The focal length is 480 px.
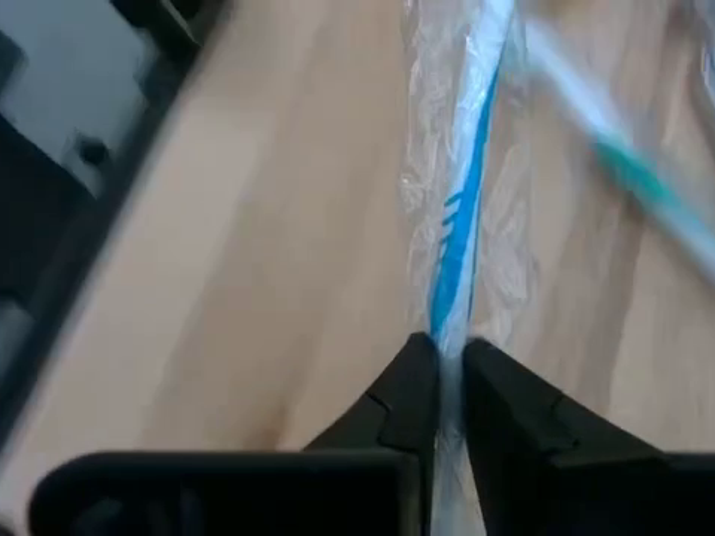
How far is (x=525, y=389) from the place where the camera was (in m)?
0.07

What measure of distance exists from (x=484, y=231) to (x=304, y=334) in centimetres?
6.9

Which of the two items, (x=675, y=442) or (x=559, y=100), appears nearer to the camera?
(x=675, y=442)

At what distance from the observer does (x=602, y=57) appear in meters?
0.17

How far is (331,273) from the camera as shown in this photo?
16.6 cm

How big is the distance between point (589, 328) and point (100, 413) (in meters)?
0.16

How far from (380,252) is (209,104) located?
0.10 metres

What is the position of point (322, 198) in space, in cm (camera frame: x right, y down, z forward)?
(-1.2, -2.5, 17.6)

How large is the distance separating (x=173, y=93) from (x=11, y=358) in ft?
0.39

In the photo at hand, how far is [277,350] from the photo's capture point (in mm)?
162

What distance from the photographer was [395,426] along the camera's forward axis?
6.4 centimetres

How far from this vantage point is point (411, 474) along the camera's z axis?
38 mm

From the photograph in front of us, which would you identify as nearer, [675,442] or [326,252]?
[675,442]

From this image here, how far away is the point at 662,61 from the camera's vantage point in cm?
16.4

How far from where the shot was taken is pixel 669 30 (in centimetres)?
16.6

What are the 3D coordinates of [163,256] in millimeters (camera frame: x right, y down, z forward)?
(-71, -4, 183)
